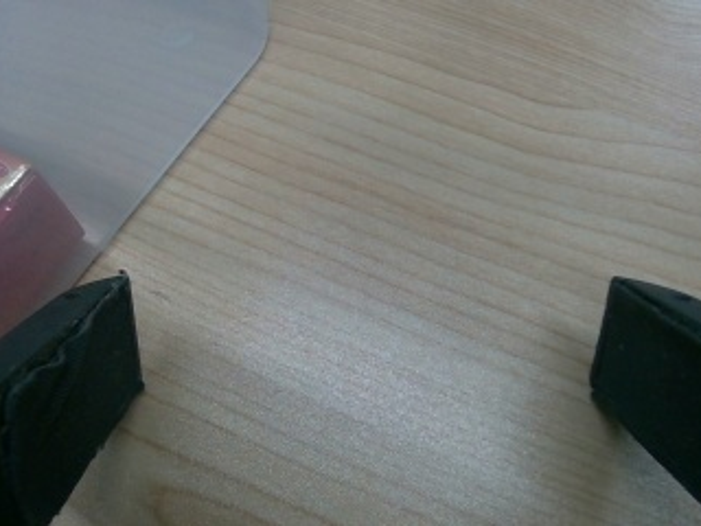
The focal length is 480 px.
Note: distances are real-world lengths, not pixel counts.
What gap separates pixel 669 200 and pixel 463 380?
0.239ft

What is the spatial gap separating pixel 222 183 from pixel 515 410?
85mm

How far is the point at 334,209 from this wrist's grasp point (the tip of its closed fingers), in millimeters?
21

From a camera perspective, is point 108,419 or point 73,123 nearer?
point 108,419

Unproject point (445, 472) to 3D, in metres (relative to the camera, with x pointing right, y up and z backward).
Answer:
(0.018, -0.040, -0.092)

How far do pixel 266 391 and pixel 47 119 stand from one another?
9.5cm

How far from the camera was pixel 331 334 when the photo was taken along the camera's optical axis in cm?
10.3

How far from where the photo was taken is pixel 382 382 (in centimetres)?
9.9

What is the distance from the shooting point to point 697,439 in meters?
0.071

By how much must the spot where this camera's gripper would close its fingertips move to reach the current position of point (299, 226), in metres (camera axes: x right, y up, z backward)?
(-0.014, 0.015, -0.001)

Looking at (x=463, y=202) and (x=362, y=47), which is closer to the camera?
(x=463, y=202)

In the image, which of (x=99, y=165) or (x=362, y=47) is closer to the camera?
(x=99, y=165)

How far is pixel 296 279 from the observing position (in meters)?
0.108

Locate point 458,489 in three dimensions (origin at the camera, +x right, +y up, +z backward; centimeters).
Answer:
(2.0, -4.3, -9.1)

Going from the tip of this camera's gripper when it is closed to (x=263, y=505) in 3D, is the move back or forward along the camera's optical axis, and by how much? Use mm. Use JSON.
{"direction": "back", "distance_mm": 26}

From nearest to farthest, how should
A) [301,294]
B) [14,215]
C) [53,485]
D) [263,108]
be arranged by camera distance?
[53,485], [14,215], [301,294], [263,108]

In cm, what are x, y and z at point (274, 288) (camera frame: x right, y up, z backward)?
(-1.7, -0.6, -10.6)

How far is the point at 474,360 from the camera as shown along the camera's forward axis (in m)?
0.102

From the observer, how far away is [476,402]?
98 millimetres

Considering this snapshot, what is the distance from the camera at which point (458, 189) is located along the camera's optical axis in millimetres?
121

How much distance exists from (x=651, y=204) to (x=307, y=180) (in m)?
0.086

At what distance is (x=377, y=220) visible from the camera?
0.116 metres

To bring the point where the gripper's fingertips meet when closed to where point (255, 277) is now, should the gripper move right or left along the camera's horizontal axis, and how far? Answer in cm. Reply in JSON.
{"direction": "left", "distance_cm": 2.4}

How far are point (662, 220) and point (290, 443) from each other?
0.103m

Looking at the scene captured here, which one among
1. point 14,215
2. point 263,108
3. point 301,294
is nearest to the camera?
point 14,215

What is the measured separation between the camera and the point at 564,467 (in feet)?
0.308

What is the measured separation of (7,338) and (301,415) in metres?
0.054
